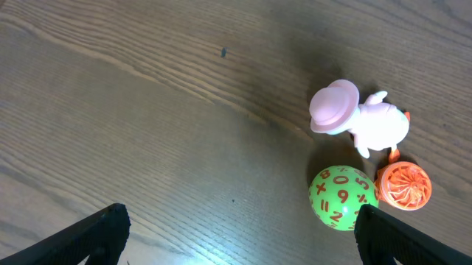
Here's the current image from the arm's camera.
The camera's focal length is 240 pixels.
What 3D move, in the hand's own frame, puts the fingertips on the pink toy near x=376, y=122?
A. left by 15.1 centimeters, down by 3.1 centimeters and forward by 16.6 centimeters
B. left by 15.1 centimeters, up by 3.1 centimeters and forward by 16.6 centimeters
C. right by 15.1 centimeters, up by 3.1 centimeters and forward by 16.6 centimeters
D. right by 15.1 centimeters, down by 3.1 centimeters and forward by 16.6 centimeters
D
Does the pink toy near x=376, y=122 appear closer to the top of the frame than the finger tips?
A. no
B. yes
B
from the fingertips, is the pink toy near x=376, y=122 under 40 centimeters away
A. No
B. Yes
B
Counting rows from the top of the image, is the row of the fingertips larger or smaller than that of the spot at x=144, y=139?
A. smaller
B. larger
B
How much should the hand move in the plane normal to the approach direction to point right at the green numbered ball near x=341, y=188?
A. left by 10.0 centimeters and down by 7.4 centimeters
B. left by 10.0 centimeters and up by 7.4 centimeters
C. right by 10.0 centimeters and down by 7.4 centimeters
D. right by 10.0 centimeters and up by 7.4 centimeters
C
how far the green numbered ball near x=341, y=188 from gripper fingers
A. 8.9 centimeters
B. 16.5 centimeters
B
